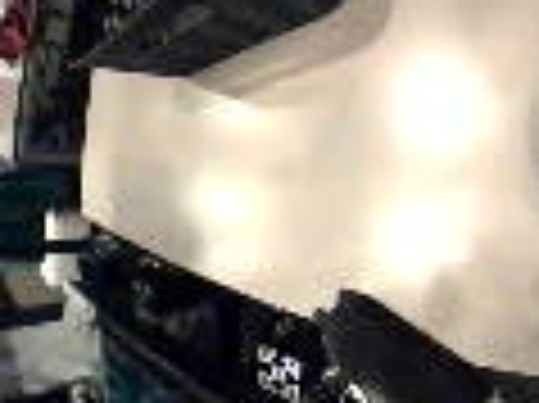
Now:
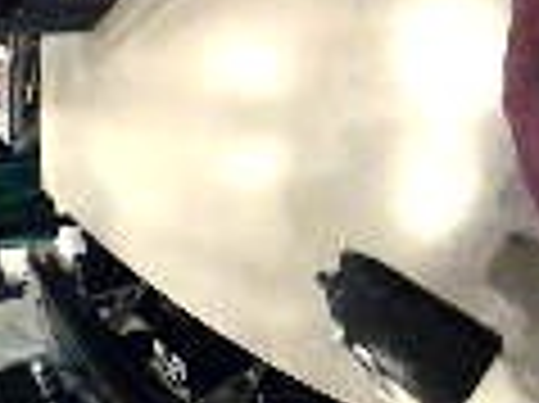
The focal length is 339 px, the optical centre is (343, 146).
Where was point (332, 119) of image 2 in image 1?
[465, 170]
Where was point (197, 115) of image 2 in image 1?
[342, 161]
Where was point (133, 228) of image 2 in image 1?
[242, 250]
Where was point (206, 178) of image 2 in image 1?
[348, 207]
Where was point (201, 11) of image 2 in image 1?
[347, 85]
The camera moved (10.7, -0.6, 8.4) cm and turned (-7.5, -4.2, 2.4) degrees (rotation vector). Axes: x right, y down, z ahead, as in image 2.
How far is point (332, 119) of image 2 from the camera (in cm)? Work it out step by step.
Same point in image 1: (465, 170)
Lens distortion: small
With the camera's turn undone = (465, 170) rotated by (7.5, 4.2, -2.4) degrees = (494, 120)
Shift in x = 494 - 332 = 162 px
Pixels from centre = 494 - 343 = 151 px
Depth = (focal length · move right - pixels from centre · move ahead) / shift = (339 · 10.7 - 151 · 8.4) / 162 = (3627.3 - 1268.4) / 162 = 2358.9 / 162 = 14.6 cm
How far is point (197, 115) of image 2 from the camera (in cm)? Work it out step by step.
Same point in image 1: (342, 161)
Lens distortion: too large to triangulate
Depth ≈ 19.5 cm
